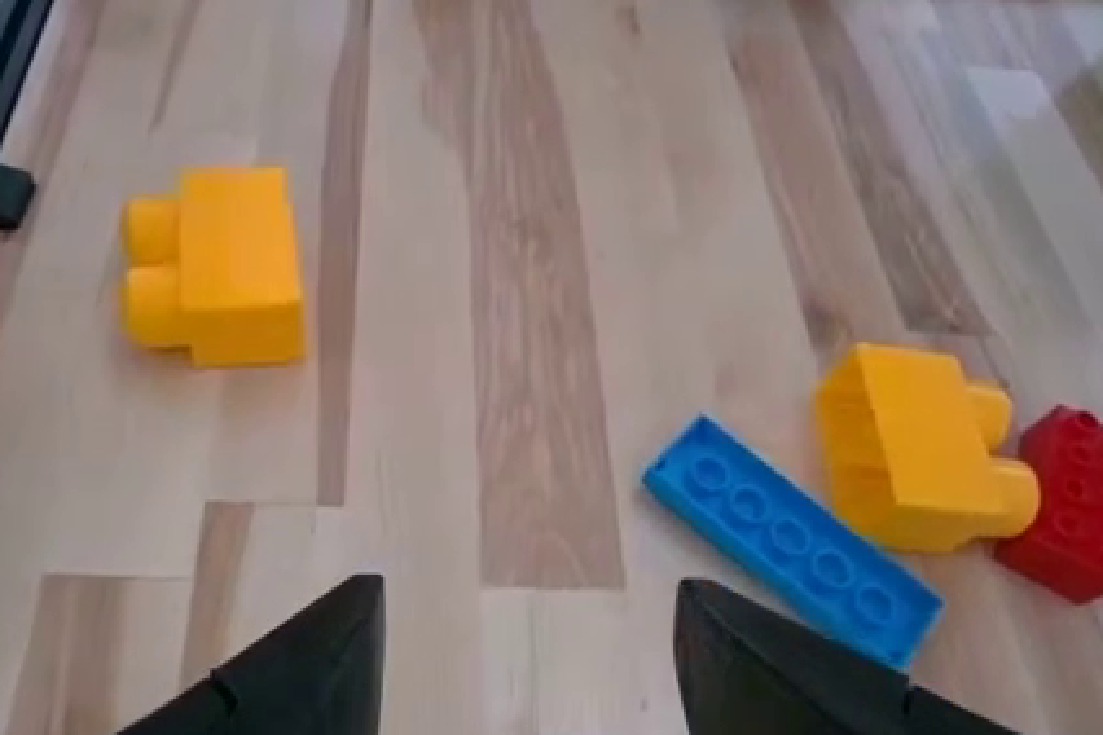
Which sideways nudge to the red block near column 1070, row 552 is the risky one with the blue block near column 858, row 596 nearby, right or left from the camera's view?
left
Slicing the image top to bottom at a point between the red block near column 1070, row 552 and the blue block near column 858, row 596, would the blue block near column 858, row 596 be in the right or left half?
left
